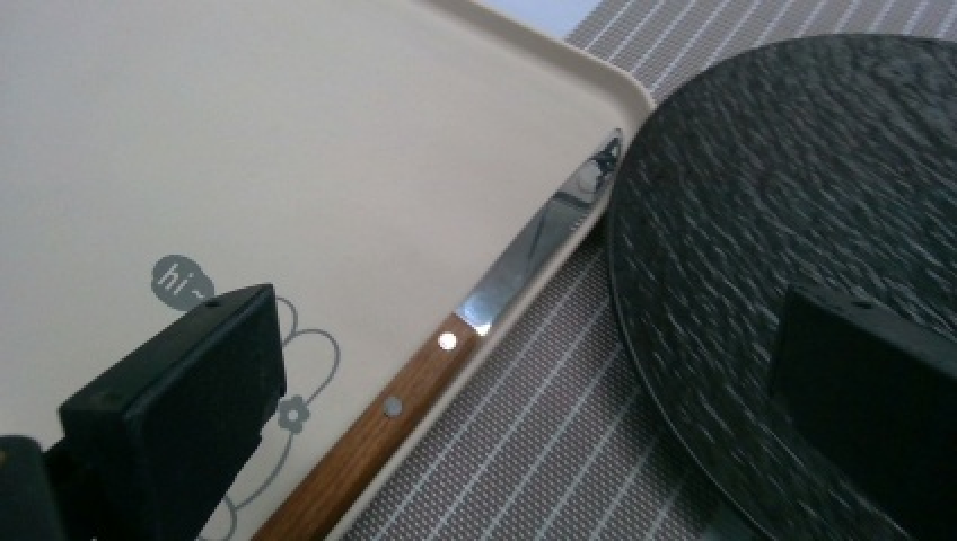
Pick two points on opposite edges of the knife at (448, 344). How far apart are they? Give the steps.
Physical span ≈ 1.5 cm
Edge pixels: (434, 332), (468, 362)
Span in the image = √((468 - 434)² + (362 - 332)²) = 45 px
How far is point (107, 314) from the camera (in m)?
0.183
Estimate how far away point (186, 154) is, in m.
0.213
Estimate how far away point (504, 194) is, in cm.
19.6
